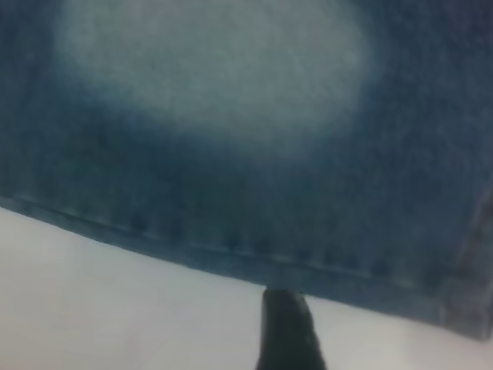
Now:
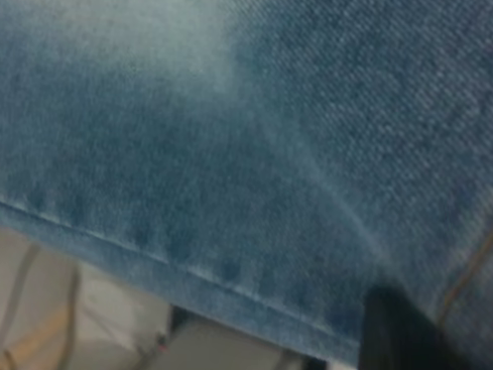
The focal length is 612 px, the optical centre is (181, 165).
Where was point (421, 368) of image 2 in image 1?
on the gripper
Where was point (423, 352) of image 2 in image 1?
on the gripper
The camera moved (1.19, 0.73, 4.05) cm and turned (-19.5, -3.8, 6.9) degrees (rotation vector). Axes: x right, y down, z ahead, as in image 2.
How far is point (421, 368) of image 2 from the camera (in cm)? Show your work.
In image 1: it moves with the camera, so can't triangulate
Depth by eye: about 9.3 cm
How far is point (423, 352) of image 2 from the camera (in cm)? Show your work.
In image 1: it moves with the camera, so can't triangulate
Depth by eye: about 9.7 cm
